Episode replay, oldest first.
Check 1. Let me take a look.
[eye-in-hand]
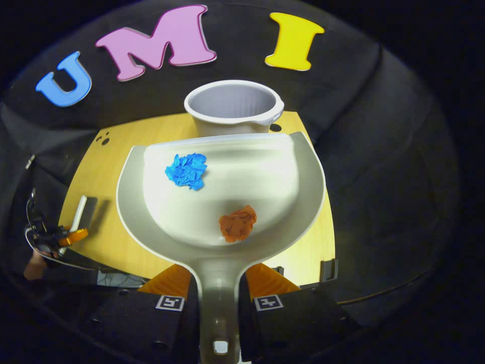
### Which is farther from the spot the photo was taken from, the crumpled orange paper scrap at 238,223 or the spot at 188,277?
The crumpled orange paper scrap at 238,223, by depth.

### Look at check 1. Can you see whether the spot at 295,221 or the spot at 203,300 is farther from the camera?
The spot at 295,221 sits farther back.

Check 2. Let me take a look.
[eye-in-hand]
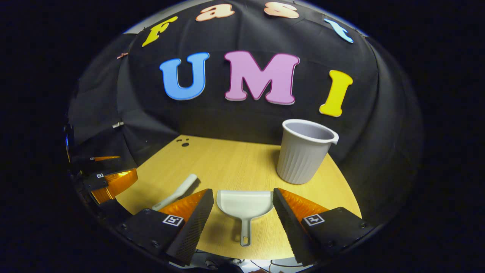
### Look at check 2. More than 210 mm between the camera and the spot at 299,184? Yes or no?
Yes.

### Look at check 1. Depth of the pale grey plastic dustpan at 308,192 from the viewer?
Roughly 145 mm from the viewpoint.

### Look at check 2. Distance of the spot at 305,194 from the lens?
Depth: 403 mm.

